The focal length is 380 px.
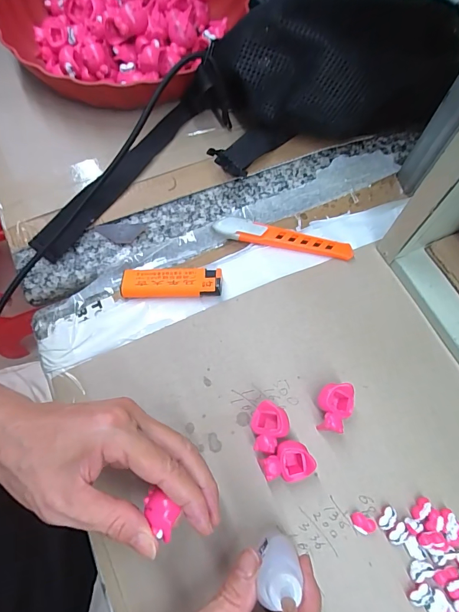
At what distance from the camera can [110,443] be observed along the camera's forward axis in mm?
201

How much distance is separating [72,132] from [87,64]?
0.208ft

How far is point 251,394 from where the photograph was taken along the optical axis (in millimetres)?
286

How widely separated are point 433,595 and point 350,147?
0.369 m

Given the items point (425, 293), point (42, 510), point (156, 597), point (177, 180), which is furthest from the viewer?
point (177, 180)

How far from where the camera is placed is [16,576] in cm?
28.8

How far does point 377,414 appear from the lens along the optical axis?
0.279m

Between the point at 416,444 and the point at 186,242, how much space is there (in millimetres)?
238

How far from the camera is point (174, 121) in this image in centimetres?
38.3

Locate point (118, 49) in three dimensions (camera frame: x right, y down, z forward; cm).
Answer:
(-10.5, -24.2, 36.1)

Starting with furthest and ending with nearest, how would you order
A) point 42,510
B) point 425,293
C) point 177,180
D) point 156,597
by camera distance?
1. point 177,180
2. point 425,293
3. point 156,597
4. point 42,510

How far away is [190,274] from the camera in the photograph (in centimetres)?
30.9

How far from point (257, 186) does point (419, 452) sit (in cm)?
26.1

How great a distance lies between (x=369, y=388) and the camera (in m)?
0.287

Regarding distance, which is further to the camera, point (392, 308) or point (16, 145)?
point (16, 145)

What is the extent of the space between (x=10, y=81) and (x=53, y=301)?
0.257 m

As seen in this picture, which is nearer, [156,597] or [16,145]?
[156,597]

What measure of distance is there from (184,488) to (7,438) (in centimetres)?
10.0

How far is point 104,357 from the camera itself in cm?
29.4

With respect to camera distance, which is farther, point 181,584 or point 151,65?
point 151,65

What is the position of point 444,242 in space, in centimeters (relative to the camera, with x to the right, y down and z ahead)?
(18.3, -5.4, 32.7)

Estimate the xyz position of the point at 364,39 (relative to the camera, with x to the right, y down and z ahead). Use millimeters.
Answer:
(111, -218, 313)

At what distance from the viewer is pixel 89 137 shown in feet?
1.209
